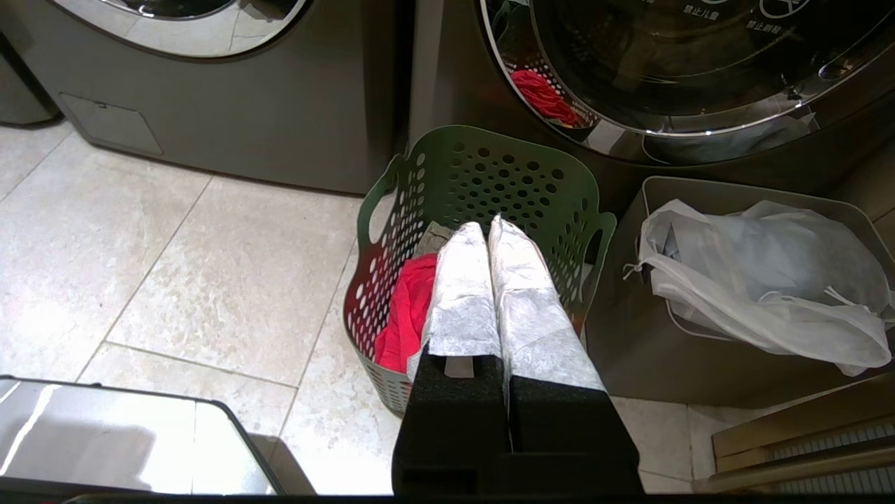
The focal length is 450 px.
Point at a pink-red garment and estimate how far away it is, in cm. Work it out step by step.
Position in the image: (535, 89)
Endpoints: (519, 70), (568, 126)
Apparent size = √((568 − 519)² + (126 − 70)²) = 74 px
True size ≈ 10.9 cm
Depth = focal length × true size ÷ apparent size = 450 × 10.9 ÷ 74 = 66.3 cm
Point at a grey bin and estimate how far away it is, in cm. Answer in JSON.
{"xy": [660, 365], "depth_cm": 63.7}
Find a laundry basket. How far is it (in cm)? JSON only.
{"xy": [473, 176], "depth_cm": 72.6}
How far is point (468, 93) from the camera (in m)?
0.662
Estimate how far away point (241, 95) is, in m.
0.752
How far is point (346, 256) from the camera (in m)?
0.872
